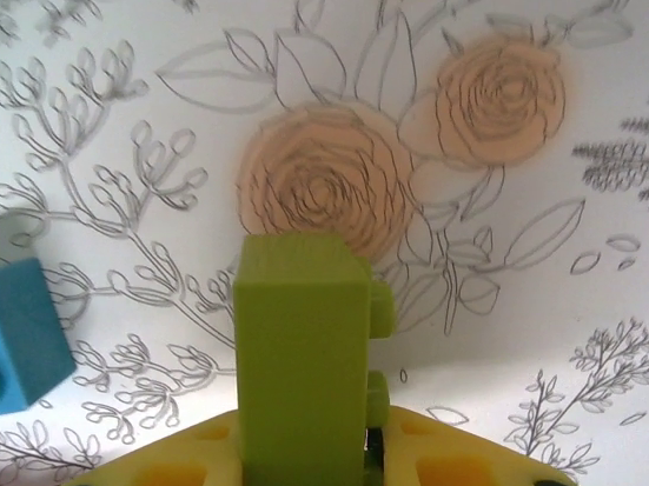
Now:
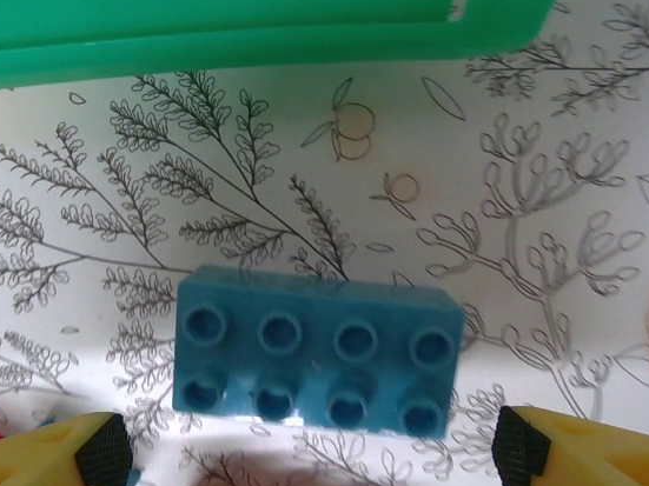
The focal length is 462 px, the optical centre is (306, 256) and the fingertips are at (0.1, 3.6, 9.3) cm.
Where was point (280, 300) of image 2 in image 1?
out of view
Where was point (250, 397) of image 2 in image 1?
out of view
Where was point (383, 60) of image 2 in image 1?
out of view
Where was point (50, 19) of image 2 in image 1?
out of view
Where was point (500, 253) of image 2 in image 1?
[67, 202]
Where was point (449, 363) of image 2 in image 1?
out of view
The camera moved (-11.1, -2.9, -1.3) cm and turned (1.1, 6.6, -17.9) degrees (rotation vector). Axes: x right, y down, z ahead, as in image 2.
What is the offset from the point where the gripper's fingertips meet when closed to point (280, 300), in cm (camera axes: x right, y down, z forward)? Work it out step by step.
In image 1: out of view, so can't triangulate
Depth by eye ≈ 9.9 cm
Right of the camera = (x − centre x) × depth / focal length = (280 − 306) × 9.9 / 462 = -0.6 cm
Down from the camera = (y − centre y) × depth / focal length = (300 − 256) × 9.9 / 462 = 0.9 cm
Offset = (right, down, depth) − fingertips = (-0.6, 0.9, 9.9) − (0.1, 3.6, 9.3) = (-0.7, -2.7, 0.6) cm
Would the fingertips close on that exact spot? no
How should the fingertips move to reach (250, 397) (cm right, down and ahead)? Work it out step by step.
In image 1: out of view, so can't triangulate
Depth by eye ≈ 10.3 cm
Right of the camera = (x − centre x) × depth / focal length = (250 − 306) × 10.3 / 462 = -1.2 cm
Down from the camera = (y − centre y) × depth / focal length = (397 − 256) × 10.3 / 462 = 3.1 cm
Offset = (right, down, depth) − fingertips = (-1.2, 3.1, 10.3) − (0.1, 3.6, 9.3) = (-1.3, -0.5, 1.0) cm
Would the fingertips close on that exact spot? maybe
